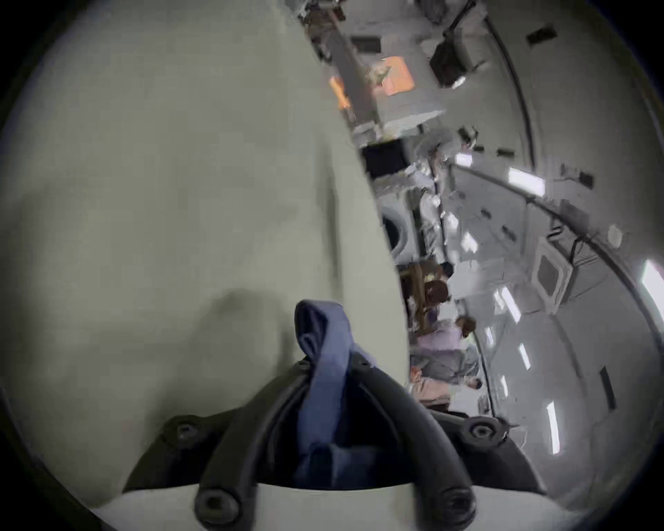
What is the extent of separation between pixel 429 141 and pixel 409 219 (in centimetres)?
99.4

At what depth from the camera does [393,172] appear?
181.7 centimetres

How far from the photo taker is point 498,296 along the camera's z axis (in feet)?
18.801

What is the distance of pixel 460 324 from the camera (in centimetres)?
163.9

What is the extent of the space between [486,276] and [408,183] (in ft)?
21.502

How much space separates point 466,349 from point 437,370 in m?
0.306

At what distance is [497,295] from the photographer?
5738 millimetres

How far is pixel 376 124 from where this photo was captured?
874mm

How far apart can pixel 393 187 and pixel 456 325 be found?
1.392 metres

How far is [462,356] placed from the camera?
117.3 centimetres

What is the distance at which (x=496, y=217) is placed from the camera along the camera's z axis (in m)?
6.208

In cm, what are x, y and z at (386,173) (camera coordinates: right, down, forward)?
(55.6, -95.7, 182.6)

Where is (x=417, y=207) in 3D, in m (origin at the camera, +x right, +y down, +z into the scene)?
(0.595, -0.411, 1.264)

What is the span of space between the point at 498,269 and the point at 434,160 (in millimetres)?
6195

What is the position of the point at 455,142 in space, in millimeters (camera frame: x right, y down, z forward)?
(1218, -1219, 1444)

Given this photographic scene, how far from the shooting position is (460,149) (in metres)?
1.493

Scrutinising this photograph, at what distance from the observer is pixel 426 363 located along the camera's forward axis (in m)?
1.344
